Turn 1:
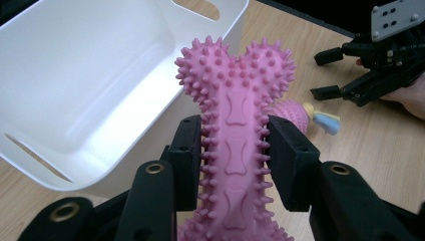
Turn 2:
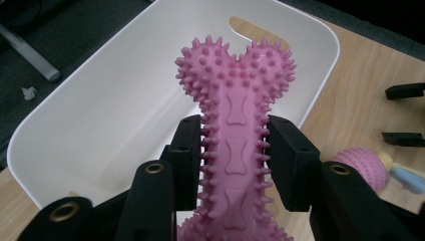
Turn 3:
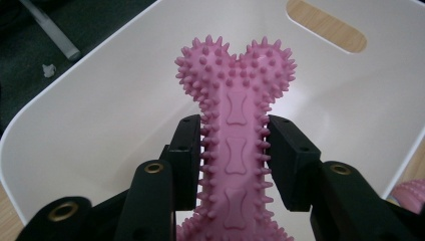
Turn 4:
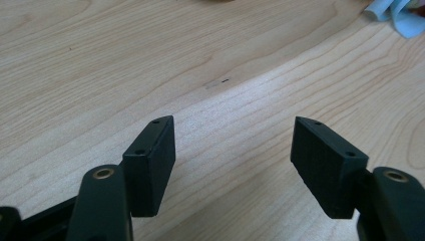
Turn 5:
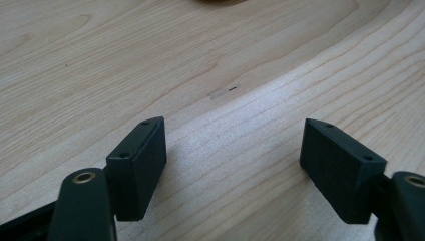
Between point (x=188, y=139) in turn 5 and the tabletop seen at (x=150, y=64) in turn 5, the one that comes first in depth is point (x=188, y=139) in turn 5.
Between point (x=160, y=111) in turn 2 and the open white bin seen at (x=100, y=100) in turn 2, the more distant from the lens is point (x=160, y=111) in turn 2.
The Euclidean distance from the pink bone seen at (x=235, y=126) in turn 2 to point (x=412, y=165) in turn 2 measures 33.4 cm.
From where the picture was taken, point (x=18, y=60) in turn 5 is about 13.7 cm away.
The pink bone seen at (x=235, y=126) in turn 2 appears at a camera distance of 8.1 cm.
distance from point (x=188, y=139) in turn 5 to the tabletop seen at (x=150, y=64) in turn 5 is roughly 5.7 cm
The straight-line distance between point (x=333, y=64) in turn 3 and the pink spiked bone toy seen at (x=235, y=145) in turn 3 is 19.8 cm.
